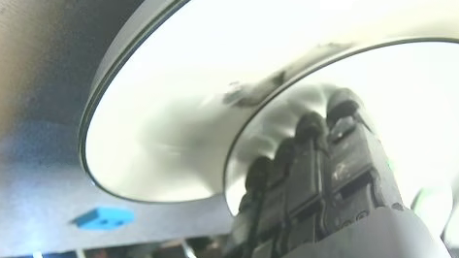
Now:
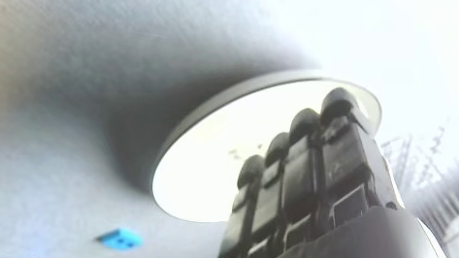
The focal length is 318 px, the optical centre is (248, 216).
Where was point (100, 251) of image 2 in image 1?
[85, 233]
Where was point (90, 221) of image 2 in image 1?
[50, 208]
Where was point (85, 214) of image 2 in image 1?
[36, 203]
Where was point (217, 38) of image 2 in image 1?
out of view
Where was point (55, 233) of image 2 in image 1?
[7, 228]
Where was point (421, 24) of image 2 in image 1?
out of view
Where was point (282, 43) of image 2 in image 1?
out of view
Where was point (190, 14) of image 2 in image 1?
out of view
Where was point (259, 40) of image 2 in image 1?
out of view
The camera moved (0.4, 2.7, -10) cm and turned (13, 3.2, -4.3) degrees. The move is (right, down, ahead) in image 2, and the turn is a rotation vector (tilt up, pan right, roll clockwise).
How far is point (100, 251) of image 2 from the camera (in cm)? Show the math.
Match in image 1: (85, 233)
Lens distortion: small
With the camera's turn undone = (85, 233) rotated by (-13, -3.2, 4.3) degrees = (52, 295)
Shift in x = 52 − 100 = -48 px
Pixels from centre = 52 − 248 = -196 px
Depth = (focal length × move right − pixels from centre × move ahead) / shift = (318 × 0.4 − (-196) × (-10)) / (-48) = (127.2 − 1960) / (-48) = -1832.8 / (-48) = 38.2 cm
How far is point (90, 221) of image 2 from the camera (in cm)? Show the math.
Match in image 1: (50, 208)
Lens distortion: small
With the camera's turn undone = (50, 208) rotated by (-13, -3.2, 4.3) degrees = (20, 266)
Shift in x = 20 − 90 = -70 px
Pixels from centre = 20 − 248 = -228 px
Depth = (focal length × move right − pixels from centre × move ahead) / shift = (318 × 0.4 − (-228) × (-10)) / (-70) = (127.2 − 2280) / (-70) = -2152.8 / (-70) = 30.8 cm
